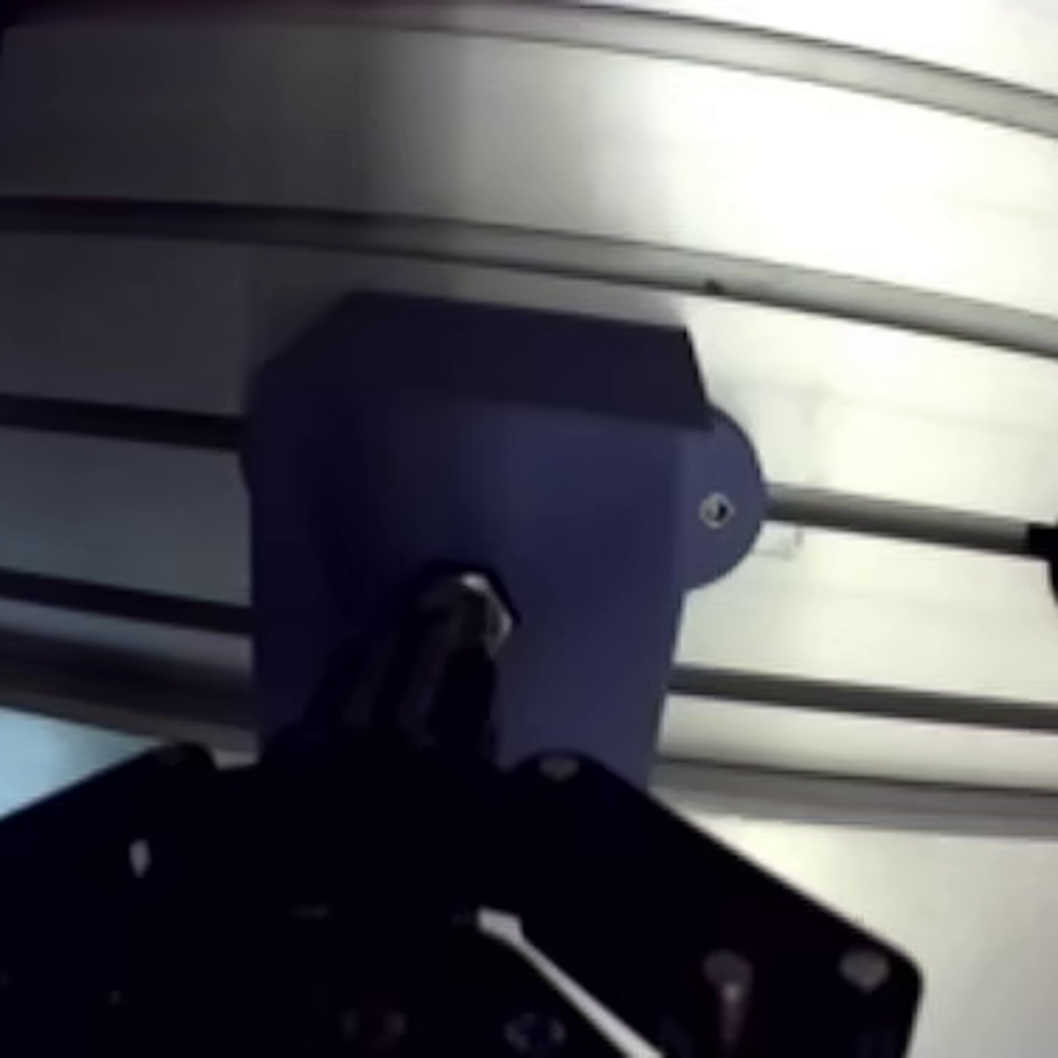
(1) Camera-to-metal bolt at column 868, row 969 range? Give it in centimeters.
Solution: 9.4 centimeters.
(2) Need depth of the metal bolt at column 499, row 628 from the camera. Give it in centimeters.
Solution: 17.8 centimeters.
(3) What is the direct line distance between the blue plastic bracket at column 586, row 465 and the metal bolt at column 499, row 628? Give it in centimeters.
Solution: 3.1 centimeters.
